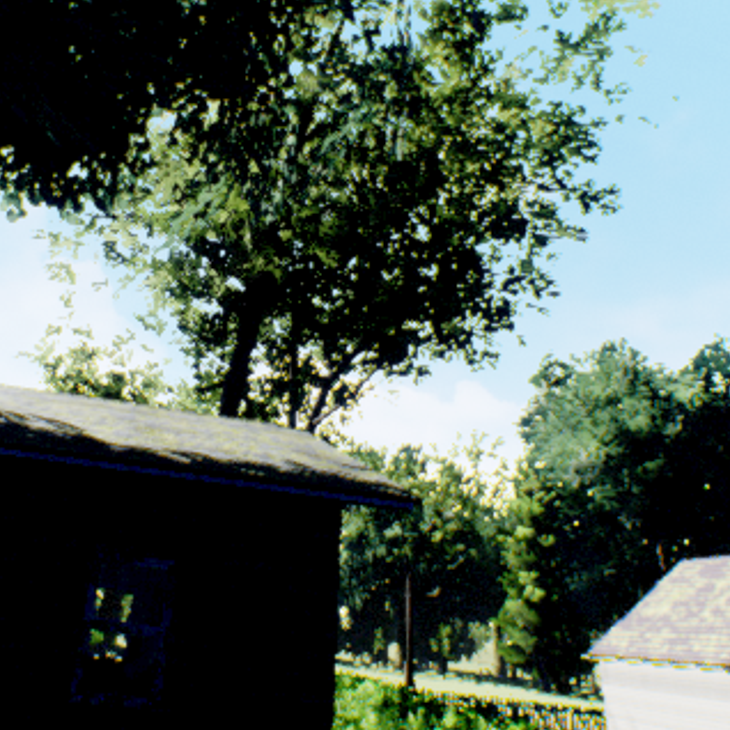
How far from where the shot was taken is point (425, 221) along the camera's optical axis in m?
27.8

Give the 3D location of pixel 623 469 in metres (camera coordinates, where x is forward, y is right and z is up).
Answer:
(74.22, 22.44, -8.66)

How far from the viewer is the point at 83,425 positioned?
10.3 m

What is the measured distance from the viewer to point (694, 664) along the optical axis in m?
31.2

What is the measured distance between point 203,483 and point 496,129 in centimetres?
1975

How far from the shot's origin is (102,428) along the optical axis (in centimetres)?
1036

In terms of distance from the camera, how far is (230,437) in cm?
1203

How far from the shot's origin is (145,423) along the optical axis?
11849 millimetres

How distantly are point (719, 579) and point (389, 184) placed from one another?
24.9 meters

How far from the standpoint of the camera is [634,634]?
35.9 m

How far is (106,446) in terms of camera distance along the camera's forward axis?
8.81 meters

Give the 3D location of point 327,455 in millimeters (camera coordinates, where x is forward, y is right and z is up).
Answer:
(11870, -708, -1332)

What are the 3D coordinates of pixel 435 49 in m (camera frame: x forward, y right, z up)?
(23.21, 2.15, 10.28)

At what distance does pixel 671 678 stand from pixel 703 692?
1.63m

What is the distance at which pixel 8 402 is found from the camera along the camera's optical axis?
37.2ft
